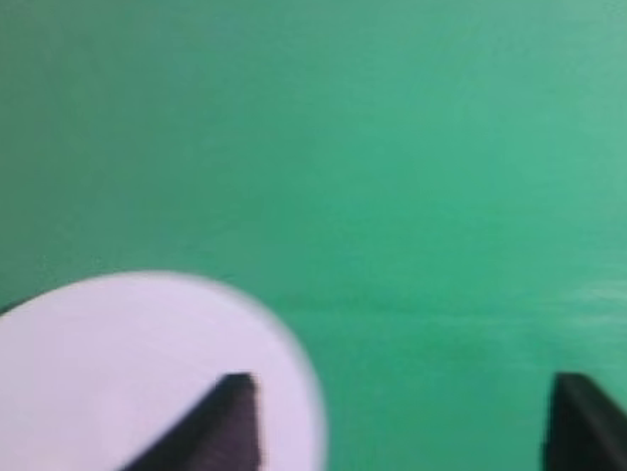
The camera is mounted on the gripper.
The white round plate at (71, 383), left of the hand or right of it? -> The answer is left.
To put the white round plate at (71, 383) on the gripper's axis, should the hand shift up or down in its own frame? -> Go down.
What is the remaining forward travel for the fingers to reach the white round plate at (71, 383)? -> That'd be 0.067 metres.
